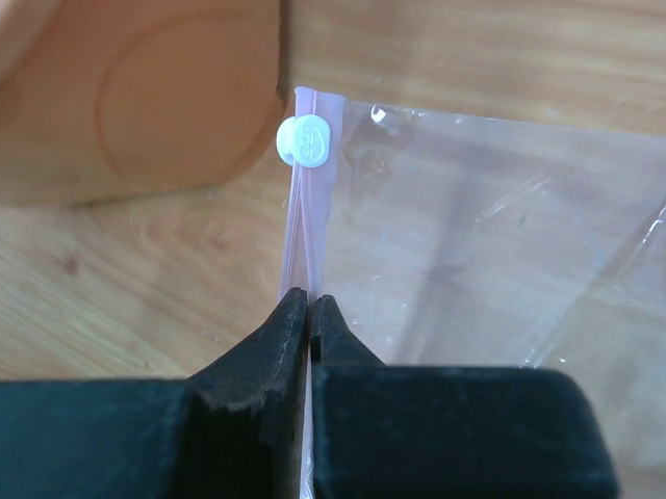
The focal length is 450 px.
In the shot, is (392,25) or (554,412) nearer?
(554,412)

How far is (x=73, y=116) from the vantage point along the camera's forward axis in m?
0.159

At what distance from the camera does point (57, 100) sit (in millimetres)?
147

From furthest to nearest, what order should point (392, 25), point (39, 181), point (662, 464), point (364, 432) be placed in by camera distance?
point (392, 25) > point (39, 181) > point (662, 464) > point (364, 432)

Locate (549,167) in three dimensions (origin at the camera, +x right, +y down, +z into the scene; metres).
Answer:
(0.107, -0.040, 0.219)

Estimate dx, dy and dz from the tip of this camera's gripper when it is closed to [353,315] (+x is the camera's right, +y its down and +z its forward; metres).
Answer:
(0.018, 0.019, 0.094)

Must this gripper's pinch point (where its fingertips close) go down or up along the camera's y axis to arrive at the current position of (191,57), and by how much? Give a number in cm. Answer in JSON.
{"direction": "up", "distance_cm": 9.5}

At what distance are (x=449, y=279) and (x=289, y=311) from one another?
0.423ft

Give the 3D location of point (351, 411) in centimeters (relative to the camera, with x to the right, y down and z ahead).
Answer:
(0.1, 1.2, 3.2)

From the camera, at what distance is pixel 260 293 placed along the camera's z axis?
0.868 ft

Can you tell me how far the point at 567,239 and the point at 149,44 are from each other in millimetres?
198

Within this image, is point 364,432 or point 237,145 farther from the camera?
point 237,145

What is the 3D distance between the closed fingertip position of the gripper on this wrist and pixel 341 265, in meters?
0.101

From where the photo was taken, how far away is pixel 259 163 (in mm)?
276

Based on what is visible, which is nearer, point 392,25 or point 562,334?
point 562,334

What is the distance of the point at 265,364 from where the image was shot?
8.6 centimetres

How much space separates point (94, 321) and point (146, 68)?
209 mm

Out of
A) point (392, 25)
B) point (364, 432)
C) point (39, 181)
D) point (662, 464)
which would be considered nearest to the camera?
point (364, 432)

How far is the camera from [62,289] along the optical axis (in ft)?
1.052

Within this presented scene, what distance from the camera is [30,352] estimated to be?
0.324 m

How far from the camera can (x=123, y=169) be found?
0.692 feet

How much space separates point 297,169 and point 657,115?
0.592 feet

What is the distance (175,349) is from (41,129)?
0.163 meters

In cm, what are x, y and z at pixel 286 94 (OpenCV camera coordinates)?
(-2.9, -9.7, 27.6)

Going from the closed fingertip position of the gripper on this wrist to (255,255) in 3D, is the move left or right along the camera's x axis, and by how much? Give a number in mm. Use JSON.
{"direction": "left", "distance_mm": 40}

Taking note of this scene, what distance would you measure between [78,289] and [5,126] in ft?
0.644

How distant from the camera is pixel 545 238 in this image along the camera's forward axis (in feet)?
0.707
